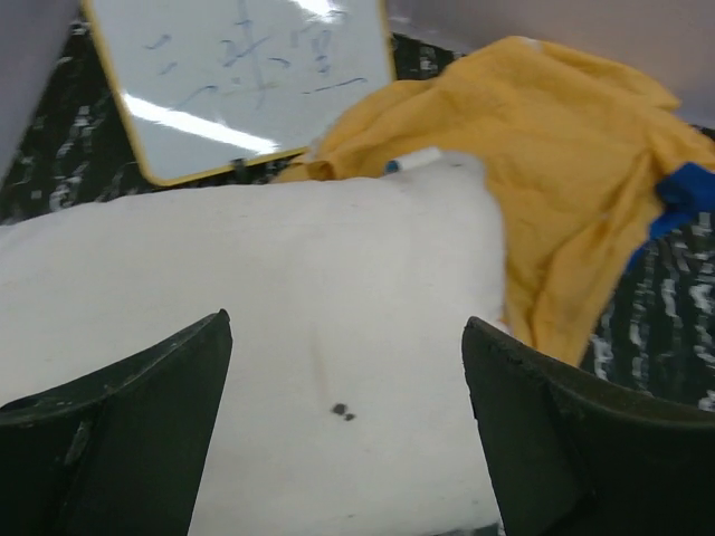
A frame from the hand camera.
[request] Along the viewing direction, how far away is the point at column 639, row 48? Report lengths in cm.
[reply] 58.7 cm
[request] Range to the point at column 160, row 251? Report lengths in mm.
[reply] 285 mm
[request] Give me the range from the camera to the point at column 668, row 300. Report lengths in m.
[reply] 0.574 m
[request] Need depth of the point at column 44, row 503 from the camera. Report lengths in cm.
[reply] 6.3 cm
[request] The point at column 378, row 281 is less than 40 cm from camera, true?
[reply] yes
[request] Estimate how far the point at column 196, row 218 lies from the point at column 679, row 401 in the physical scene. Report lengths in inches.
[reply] 23.6 in
